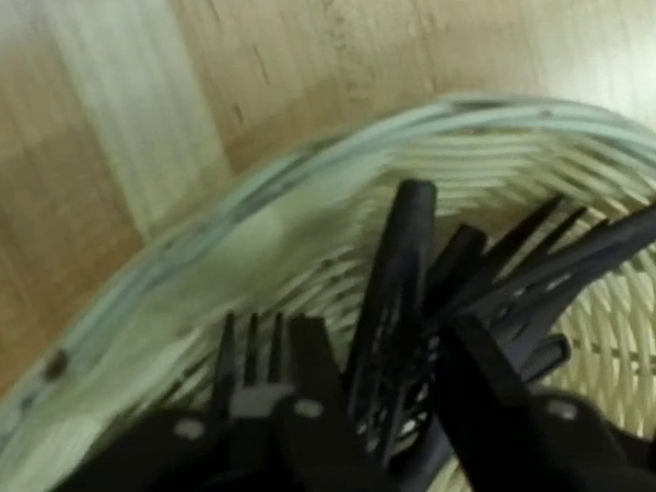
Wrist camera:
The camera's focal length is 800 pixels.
Of the spot at (164, 464) and the spot at (654, 317), which lies nearer to the camera?
spot at (164, 464)
please estimate depth for the spot at (226, 63)
In mm, please. Just the number.
187
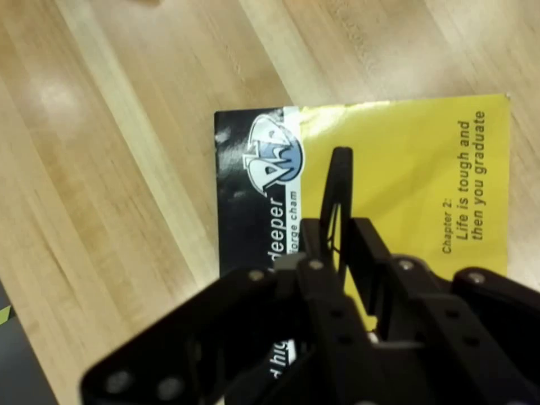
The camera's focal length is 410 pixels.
Of the spot at (228, 244) and the spot at (60, 180), which lies nearer to the camera?
spot at (228, 244)
please estimate depth for the spot at (145, 311)
In mm, please. Just the number.
343
